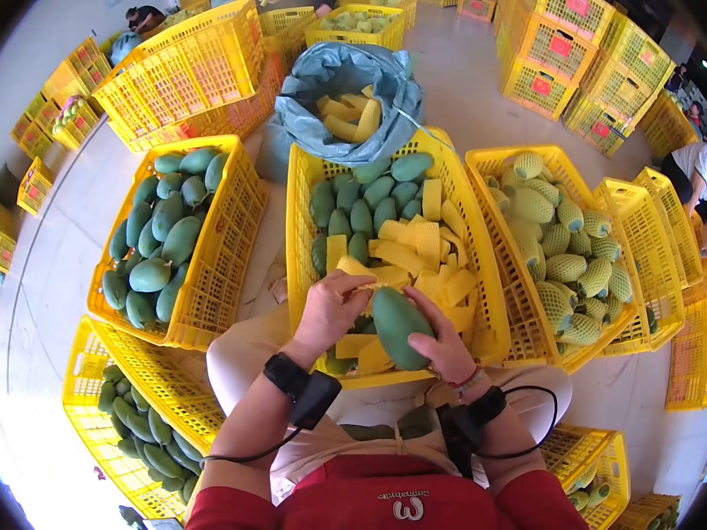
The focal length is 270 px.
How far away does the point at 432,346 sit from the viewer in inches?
11.76

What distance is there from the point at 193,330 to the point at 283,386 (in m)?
0.415

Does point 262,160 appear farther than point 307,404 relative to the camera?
Yes

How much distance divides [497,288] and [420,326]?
0.908 feet

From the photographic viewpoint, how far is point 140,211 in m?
0.615

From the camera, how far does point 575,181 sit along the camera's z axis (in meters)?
0.640

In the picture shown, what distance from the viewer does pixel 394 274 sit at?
60.8 cm

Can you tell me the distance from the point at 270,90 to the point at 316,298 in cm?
121.7

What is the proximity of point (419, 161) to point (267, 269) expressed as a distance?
1.929 ft

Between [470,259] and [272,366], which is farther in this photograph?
[470,259]

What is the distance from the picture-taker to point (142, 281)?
468mm

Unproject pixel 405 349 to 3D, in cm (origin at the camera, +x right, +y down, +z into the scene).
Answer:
(6.3, 10.5, 31.9)

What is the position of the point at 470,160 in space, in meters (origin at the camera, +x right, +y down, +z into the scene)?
(0.300, -0.271, 0.615)

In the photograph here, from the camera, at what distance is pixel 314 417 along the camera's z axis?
25.8 centimetres

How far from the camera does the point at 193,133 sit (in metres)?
0.817

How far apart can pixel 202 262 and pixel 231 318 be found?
0.264 m

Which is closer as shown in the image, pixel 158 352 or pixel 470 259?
pixel 470 259

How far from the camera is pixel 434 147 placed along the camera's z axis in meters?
0.697

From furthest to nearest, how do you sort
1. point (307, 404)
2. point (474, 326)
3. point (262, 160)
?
point (262, 160) > point (474, 326) > point (307, 404)

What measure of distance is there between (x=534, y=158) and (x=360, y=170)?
20.97 inches

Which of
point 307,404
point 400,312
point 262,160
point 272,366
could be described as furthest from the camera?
point 262,160

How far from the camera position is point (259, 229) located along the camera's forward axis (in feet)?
2.931

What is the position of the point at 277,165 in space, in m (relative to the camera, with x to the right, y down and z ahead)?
(-0.257, -0.336, 0.848)
